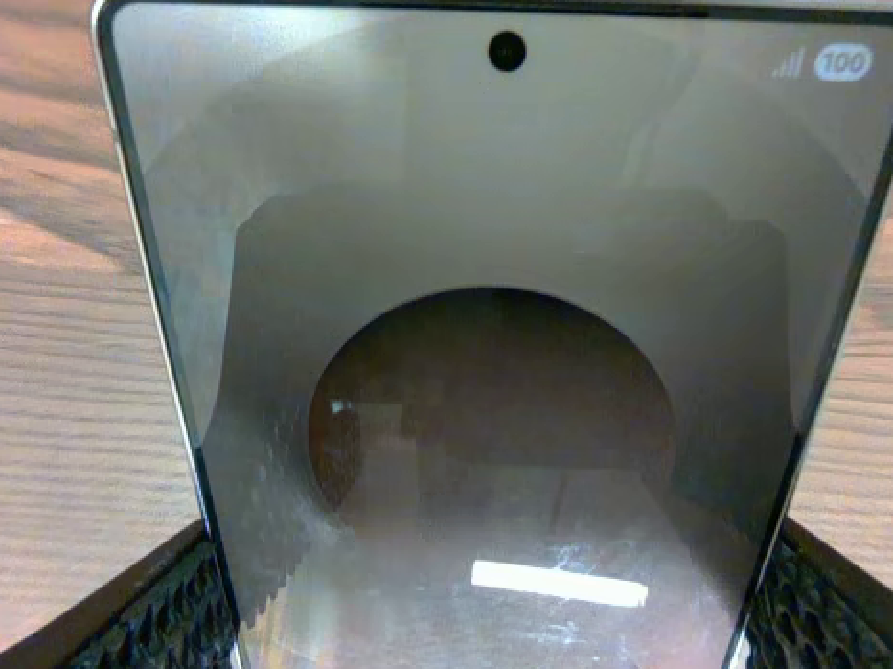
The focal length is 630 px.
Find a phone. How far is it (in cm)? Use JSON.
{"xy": [508, 207], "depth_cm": 6.7}
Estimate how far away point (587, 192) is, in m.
0.066
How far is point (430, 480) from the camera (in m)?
0.083
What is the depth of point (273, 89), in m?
0.062
